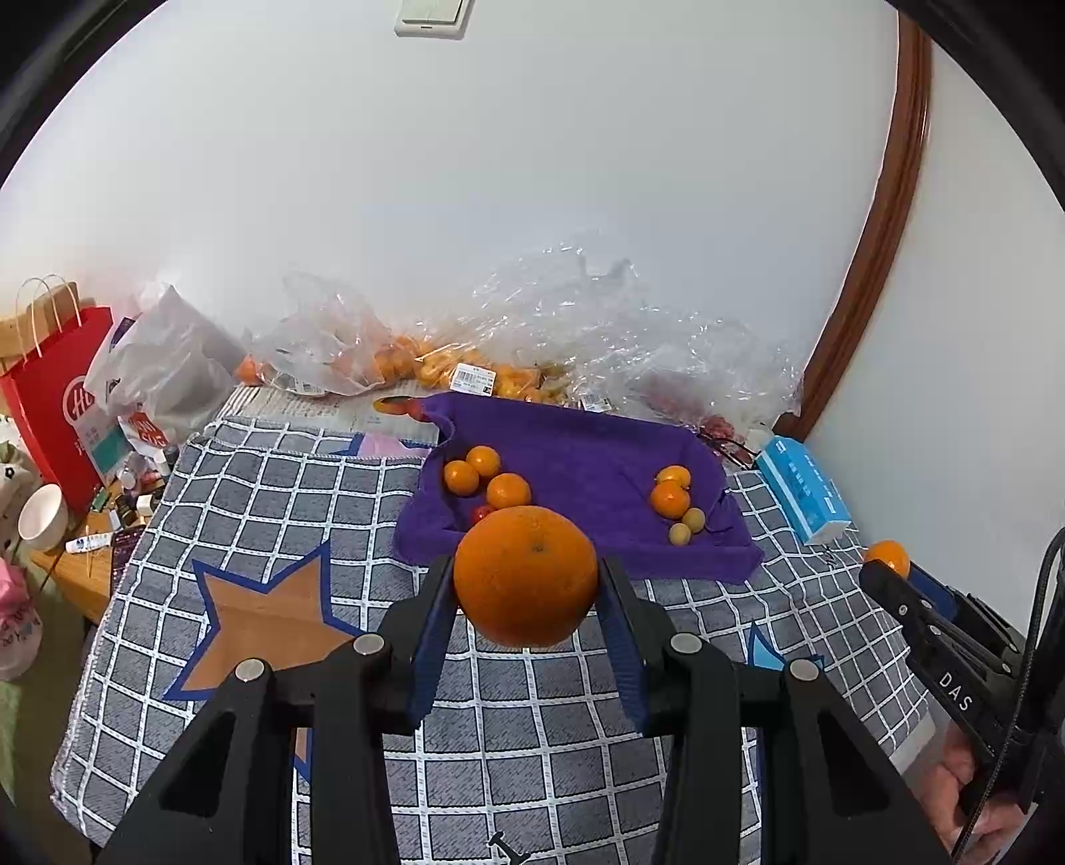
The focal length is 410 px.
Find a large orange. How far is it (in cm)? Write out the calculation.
Pixel: (526, 571)
Edges: (453, 576), (596, 576)
Size in the image = 596 - 453 = 143 px
Physical size ≈ 3.9 cm
Depth = focal length · physical size / size in the image = 410 · 3.9 / 143 = 11.2 cm
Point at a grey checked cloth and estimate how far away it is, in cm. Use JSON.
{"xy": [526, 749], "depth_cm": 22.5}
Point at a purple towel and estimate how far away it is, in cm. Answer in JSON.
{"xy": [590, 466], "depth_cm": 47.3}
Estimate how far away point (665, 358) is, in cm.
48.8
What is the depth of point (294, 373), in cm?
35.8
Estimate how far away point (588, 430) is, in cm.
50.2
